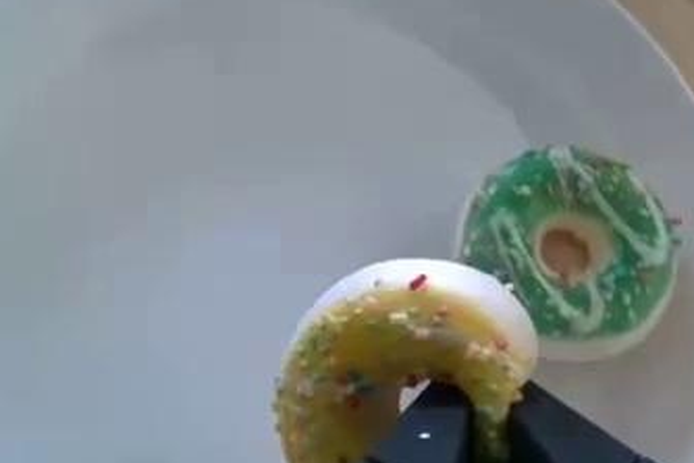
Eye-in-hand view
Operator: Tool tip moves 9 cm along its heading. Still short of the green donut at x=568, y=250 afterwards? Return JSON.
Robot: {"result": false}
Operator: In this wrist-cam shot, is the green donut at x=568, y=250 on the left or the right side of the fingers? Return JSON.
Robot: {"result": "right"}
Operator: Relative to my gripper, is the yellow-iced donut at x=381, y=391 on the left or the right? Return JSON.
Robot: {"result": "left"}
